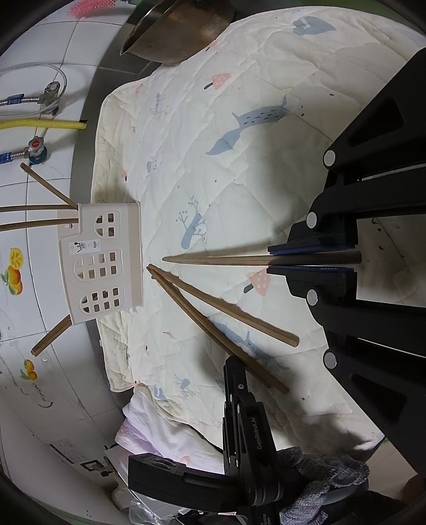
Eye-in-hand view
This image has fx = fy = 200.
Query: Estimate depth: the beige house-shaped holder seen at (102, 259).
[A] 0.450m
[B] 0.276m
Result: B
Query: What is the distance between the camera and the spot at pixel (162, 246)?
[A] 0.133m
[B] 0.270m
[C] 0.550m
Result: B
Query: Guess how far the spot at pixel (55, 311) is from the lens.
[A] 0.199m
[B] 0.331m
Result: B
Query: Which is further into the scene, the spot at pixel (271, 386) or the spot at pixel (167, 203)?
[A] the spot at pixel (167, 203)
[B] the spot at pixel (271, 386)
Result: A
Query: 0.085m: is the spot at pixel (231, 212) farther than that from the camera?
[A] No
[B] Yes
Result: B
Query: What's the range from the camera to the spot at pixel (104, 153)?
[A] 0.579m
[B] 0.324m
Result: B
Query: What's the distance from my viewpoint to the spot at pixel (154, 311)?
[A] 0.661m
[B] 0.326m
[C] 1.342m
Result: B
